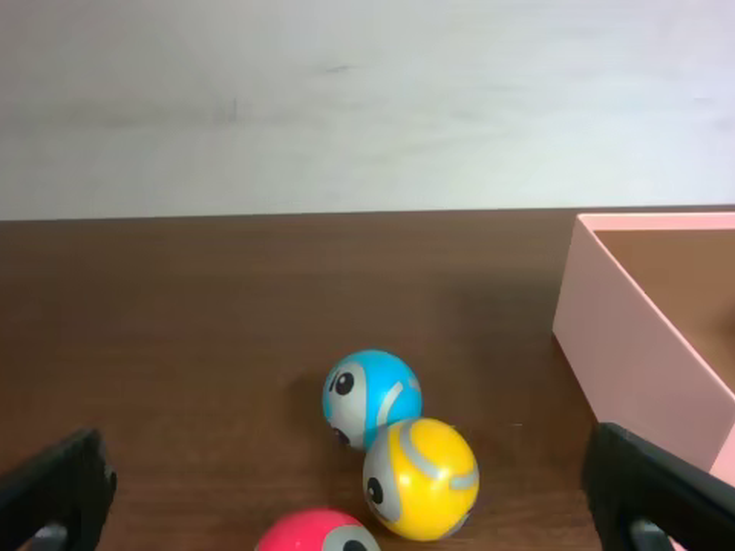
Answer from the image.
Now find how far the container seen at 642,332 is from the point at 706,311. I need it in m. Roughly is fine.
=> Best guess: 0.16 m.
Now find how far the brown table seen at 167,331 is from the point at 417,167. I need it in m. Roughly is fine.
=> Best guess: 0.35 m.
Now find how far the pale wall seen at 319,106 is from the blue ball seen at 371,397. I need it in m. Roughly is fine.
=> Best guess: 0.39 m.
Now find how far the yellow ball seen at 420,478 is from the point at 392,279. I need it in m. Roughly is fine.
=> Best guess: 0.27 m.
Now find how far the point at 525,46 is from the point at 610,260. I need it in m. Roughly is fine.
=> Best guess: 0.34 m.
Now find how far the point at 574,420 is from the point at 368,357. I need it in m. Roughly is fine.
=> Best guess: 0.14 m.
